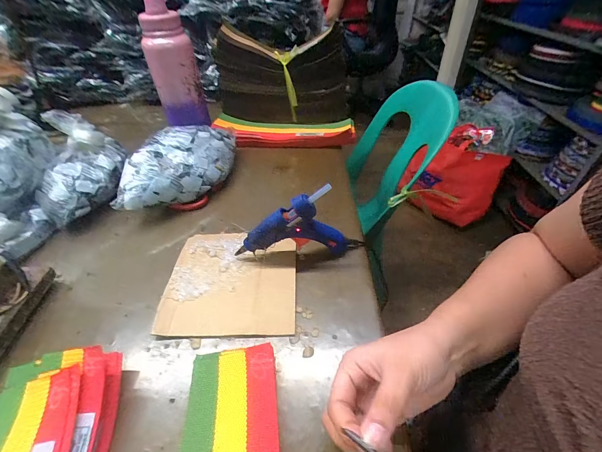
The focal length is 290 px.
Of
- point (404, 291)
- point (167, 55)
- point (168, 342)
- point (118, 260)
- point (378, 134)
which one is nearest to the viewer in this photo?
point (168, 342)

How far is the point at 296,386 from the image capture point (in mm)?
275

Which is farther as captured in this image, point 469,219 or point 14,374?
point 469,219

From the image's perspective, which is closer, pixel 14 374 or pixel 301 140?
pixel 14 374

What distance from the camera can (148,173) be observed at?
0.43 m

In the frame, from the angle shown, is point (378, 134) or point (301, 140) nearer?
point (301, 140)

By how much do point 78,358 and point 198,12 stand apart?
728 mm

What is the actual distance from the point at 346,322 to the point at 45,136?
1.851ft

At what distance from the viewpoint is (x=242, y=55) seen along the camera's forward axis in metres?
0.63

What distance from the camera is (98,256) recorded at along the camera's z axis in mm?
410

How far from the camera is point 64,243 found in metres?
0.43

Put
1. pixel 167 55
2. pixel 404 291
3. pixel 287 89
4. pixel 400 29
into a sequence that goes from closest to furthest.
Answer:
pixel 167 55, pixel 287 89, pixel 404 291, pixel 400 29

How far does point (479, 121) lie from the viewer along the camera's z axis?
1.39m

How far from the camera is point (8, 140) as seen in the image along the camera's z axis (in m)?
0.42

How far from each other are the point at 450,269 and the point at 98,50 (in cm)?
153.2

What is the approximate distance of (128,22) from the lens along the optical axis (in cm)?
70.6

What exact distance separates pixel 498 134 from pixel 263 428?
153.3cm

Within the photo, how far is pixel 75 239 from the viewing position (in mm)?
445

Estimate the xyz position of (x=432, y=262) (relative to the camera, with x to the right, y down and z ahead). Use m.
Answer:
(0.624, 0.174, 1.362)

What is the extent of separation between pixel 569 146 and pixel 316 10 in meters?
1.13

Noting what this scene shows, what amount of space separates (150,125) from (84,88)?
0.20 m

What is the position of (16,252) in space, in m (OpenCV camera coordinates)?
(-0.384, 0.036, 0.391)

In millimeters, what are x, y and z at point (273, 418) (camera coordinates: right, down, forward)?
(-23, 161, 240)
